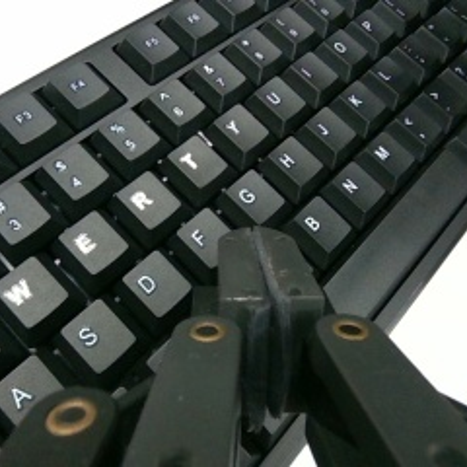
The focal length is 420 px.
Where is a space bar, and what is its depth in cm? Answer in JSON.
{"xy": [359, 287], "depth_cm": 11.9}
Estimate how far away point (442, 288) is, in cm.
14.4
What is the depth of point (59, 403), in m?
0.056
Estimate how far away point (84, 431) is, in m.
0.052
